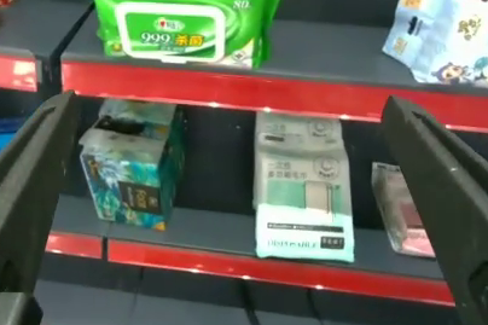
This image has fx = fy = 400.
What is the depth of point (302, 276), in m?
0.703
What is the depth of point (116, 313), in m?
0.940
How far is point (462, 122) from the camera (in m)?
0.449
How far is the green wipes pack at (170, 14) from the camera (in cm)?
42.8
